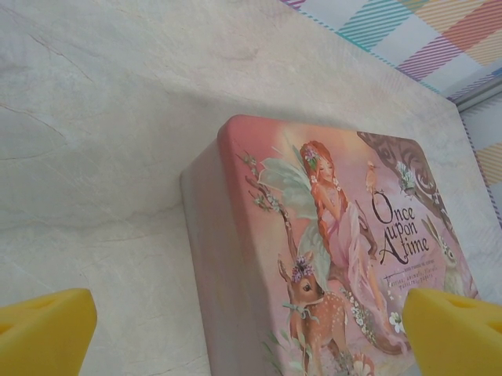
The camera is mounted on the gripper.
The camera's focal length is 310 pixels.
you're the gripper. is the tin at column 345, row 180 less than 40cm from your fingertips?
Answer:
yes
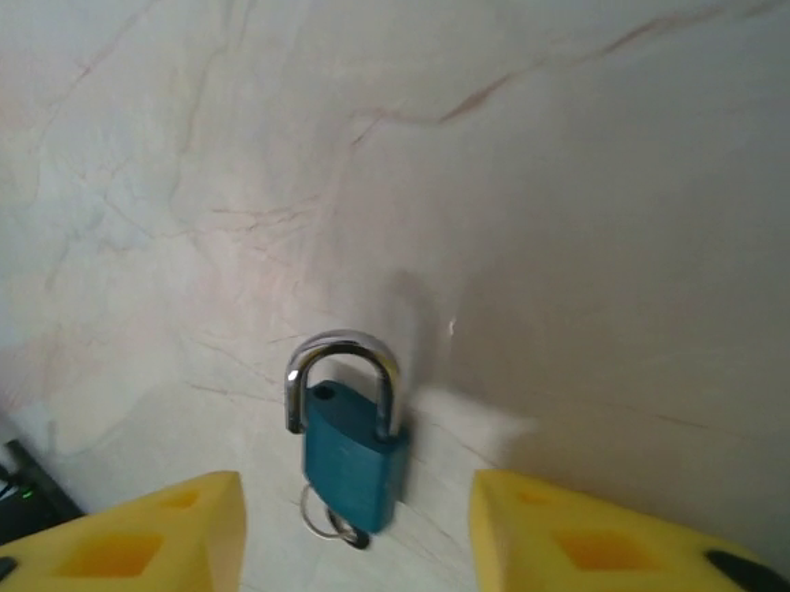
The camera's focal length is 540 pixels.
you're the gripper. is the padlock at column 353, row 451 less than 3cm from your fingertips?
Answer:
yes
